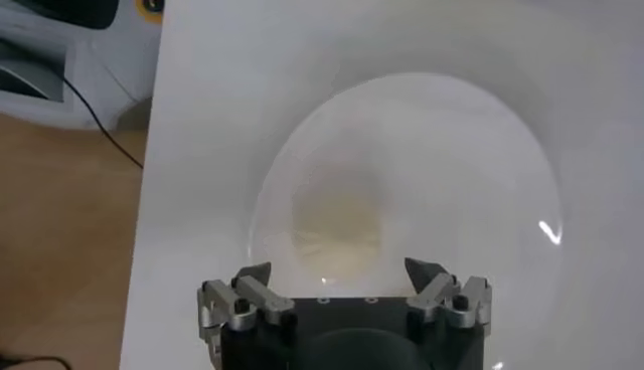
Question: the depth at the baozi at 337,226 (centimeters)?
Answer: Depth: 30.7 centimeters.

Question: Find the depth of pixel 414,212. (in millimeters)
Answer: It's about 321 millimeters away.

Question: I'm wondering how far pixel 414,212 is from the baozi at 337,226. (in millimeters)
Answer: Roughly 77 millimeters in a straight line.

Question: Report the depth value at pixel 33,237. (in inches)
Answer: The camera is 36.1 inches from pixel 33,237.

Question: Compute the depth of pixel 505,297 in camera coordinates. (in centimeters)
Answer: 34.4 centimeters or so.

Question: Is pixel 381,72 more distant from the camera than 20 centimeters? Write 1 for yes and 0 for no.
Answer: 1

